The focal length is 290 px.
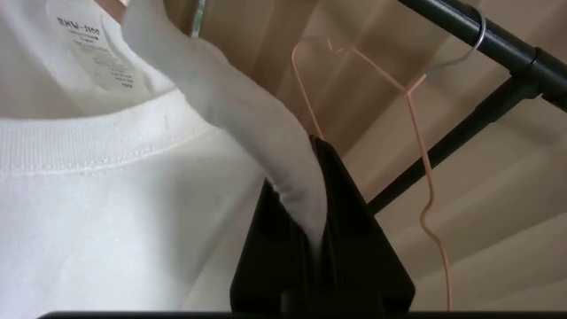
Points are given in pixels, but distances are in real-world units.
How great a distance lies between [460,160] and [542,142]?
0.121 metres

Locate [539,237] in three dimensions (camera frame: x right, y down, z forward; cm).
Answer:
(51.5, 15.6, 56.4)

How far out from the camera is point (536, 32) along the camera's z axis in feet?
1.256

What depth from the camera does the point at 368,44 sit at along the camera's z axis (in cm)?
47.9

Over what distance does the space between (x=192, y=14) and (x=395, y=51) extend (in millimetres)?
365

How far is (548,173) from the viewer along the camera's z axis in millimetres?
481

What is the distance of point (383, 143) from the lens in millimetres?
575

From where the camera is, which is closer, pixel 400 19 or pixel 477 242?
pixel 400 19

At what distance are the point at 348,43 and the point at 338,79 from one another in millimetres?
66

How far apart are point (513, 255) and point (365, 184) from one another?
354mm

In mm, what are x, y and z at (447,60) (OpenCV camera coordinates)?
(264, -157, 452)

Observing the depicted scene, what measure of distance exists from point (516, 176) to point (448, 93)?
0.679ft

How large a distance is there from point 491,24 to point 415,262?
28.48 inches

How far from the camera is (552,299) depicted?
0.647 metres

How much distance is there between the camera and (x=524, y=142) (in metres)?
0.470

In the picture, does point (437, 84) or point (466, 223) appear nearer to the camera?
point (437, 84)

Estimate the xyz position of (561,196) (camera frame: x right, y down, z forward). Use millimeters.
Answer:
(491, 65, 496)

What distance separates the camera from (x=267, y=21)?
51.6cm

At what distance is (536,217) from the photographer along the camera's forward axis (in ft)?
1.778

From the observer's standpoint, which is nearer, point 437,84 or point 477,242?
point 437,84

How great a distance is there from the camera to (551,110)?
0.426 metres
